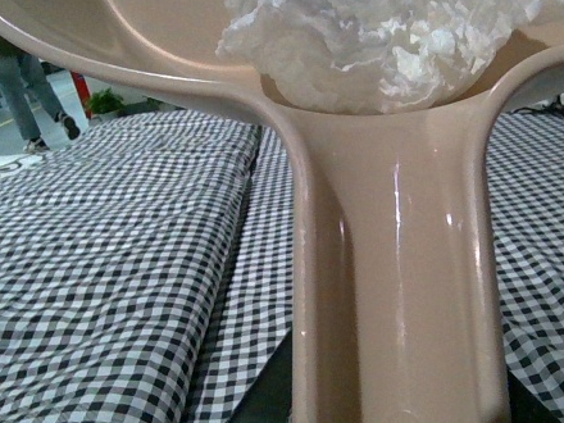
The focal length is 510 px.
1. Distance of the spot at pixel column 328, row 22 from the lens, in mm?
Approximately 120 millimetres.
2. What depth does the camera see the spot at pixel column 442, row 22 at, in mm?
Approximately 116 millimetres.
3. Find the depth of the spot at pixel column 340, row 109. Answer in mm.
Approximately 118 millimetres.
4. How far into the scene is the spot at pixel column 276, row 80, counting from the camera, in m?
Approximately 0.129 metres.
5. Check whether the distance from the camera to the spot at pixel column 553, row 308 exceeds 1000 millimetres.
No.
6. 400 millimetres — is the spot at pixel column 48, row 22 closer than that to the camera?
Yes.
